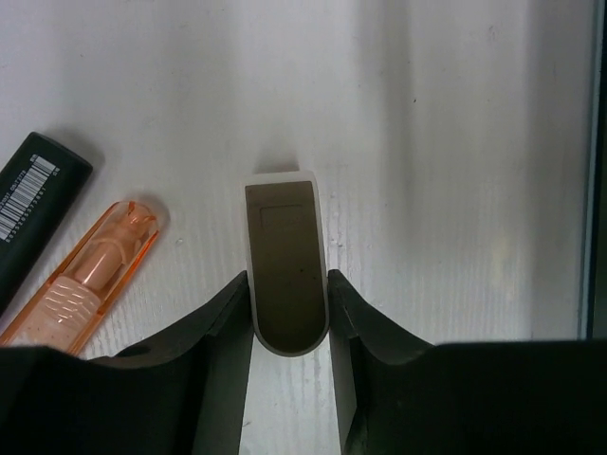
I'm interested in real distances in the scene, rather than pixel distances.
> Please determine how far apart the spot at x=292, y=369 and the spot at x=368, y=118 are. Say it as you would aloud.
Twelve centimetres.
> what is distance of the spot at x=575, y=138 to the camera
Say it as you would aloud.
Eighteen centimetres.
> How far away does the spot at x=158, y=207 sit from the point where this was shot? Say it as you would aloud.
Fifteen centimetres.
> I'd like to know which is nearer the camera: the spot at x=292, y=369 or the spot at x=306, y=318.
The spot at x=306, y=318.
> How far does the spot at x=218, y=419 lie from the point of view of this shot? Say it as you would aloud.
Nine centimetres.
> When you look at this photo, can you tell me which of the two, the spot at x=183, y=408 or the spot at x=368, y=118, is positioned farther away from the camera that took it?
The spot at x=368, y=118.
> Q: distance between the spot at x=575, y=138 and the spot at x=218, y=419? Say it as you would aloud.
Nineteen centimetres.
